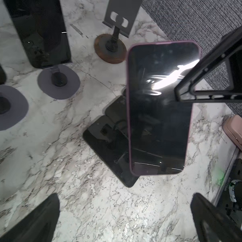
The lateral and vertical move bringing the gripper in line with the phone stand seen at <111, 49> is 3.1 cm left and 9.4 cm up.
The along-axis distance from the fingertips to the phone stand seen at <111, 49> works out to 35.7 cm.
